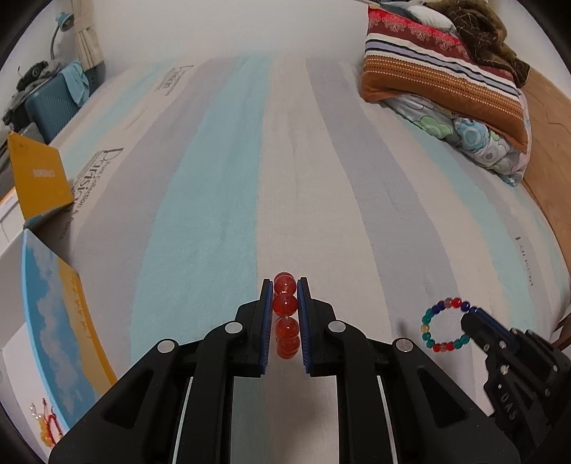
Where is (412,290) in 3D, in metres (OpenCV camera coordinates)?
(0.168, 0.073, 0.246)

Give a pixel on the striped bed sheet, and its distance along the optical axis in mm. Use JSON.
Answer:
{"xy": [221, 200], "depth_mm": 303}

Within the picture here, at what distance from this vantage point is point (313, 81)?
0.64 metres

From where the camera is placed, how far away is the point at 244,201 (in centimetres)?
30.5

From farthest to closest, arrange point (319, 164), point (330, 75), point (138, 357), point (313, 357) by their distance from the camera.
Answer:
point (330, 75), point (319, 164), point (138, 357), point (313, 357)

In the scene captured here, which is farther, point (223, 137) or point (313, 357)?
point (223, 137)

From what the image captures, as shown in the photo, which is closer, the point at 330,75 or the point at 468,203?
the point at 468,203

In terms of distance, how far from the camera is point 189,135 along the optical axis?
0.40 m

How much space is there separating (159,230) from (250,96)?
47.8cm

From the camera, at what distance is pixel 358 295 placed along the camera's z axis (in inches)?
9.41

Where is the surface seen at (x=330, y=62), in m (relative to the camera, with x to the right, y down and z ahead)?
(0.209, -0.773, 0.749)

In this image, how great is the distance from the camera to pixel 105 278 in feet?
0.69

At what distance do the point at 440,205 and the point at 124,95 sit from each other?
1.04 metres

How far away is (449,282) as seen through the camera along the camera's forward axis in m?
0.26

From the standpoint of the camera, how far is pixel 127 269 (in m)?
0.22

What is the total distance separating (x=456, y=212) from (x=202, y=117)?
60.9 cm

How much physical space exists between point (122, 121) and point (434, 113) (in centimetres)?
99.3

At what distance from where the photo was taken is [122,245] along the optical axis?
0.24 m

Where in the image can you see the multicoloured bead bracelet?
(443, 327)
